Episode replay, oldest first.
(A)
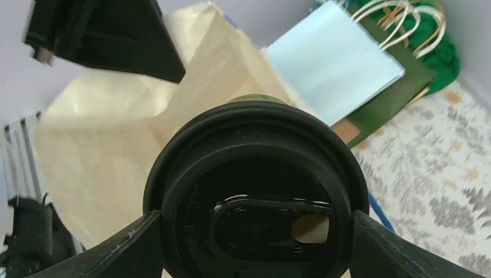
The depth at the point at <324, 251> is fourteen centimetres.
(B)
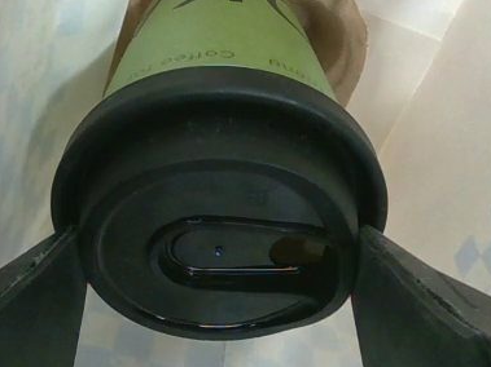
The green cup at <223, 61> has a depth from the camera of fourteen centimetres.
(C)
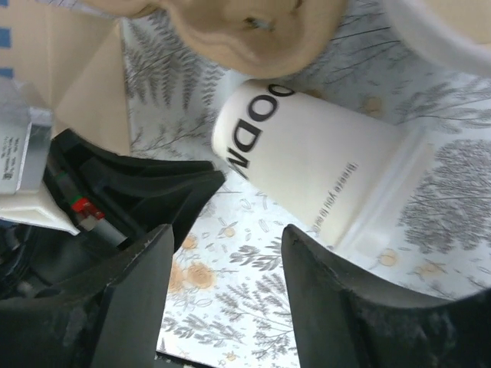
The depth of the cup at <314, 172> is eighteen centimetres.
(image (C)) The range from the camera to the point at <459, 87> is twenty-two centimetres.
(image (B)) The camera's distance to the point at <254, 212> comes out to fourteen centimetres.
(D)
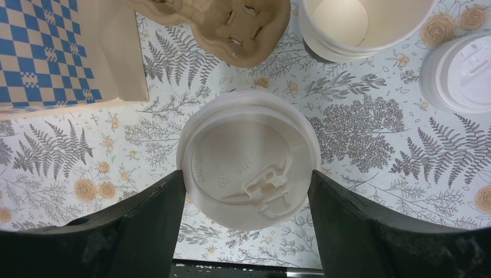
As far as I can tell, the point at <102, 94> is twenty-eight centimetres from the camera.
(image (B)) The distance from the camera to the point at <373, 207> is fifteen centimetres.
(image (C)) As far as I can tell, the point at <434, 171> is twenty-four centimetres from the camera.
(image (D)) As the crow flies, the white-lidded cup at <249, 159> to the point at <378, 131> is twenty-seven centimetres.
